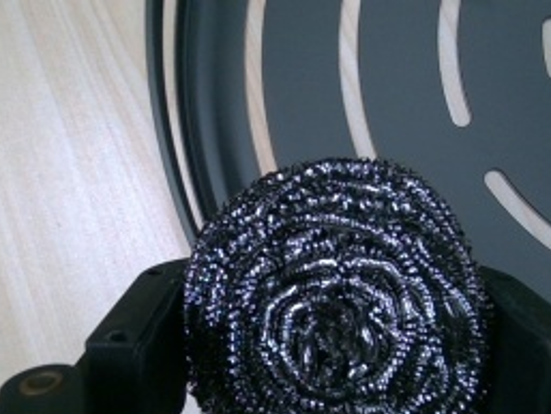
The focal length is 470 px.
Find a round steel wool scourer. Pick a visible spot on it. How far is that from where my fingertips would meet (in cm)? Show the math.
Where the fingertips would meet: at (312, 284), depth ≈ 11.2 cm
Round steel wool scourer: at (337, 305), depth ≈ 6.5 cm
Ahead = object depth - fingertip depth = 6.5 - 11.2 = -4.7 cm
Right of the fingertips ≈ 0.0 cm
Down from the fingertips ≈ 0.0 cm
Distance = sqrt(ahead^2 + right^2 + down^2) = sqrt((-4.7)^2 + 0.0^2 + 0.0^2) = 4.7 cm
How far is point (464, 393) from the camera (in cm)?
6.5
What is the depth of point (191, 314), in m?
0.071
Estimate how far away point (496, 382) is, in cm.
7.6
